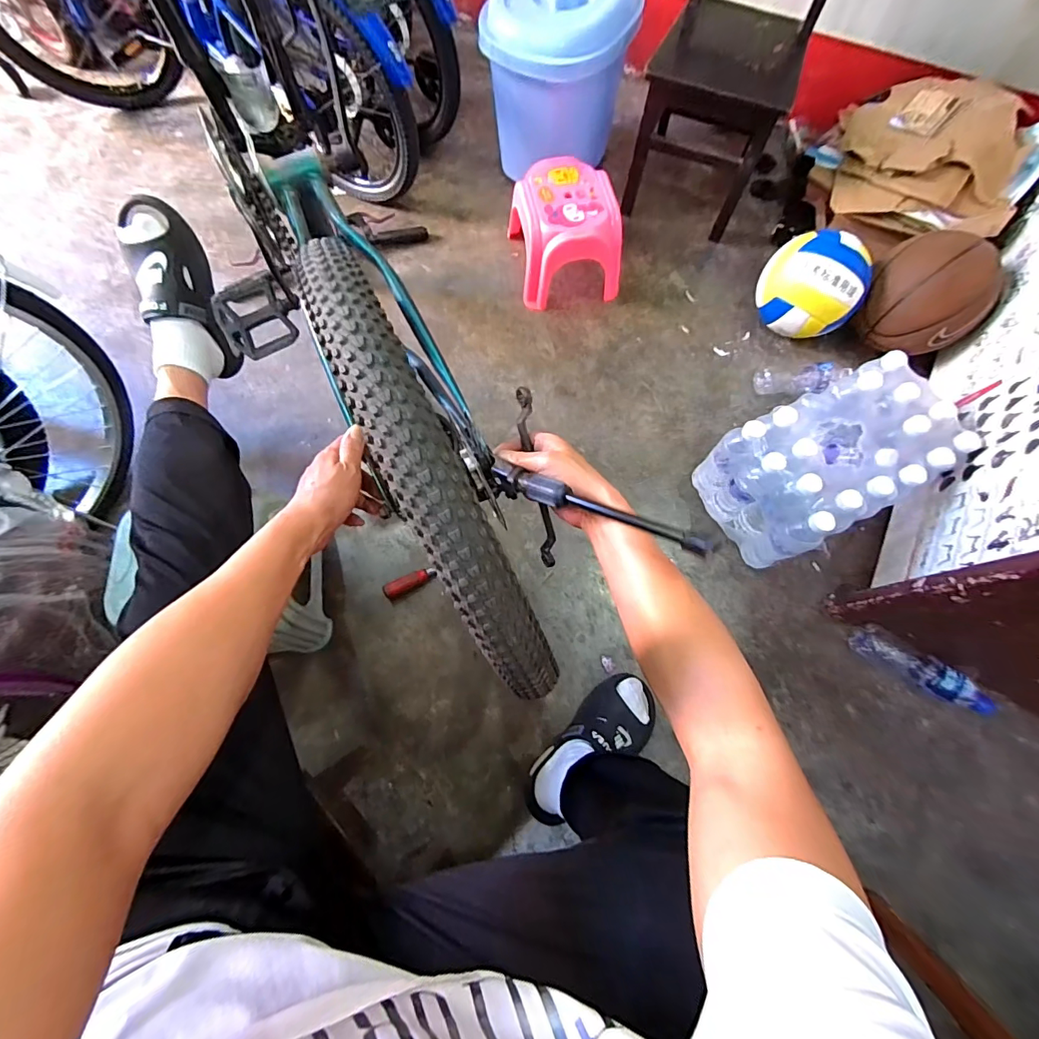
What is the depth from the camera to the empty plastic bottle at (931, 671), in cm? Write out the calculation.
Opposite edges: (849, 635), (996, 709)
Actual span across the line of sight: about 29.2 cm
Span in the image = sqrt((996 - 849)^2 + (709 - 635)^2) = 165 px
Focal length: about 450 px
Depth = focal length * actual span / span in the image = 450 * 29.2 / 165 = 79.6 cm
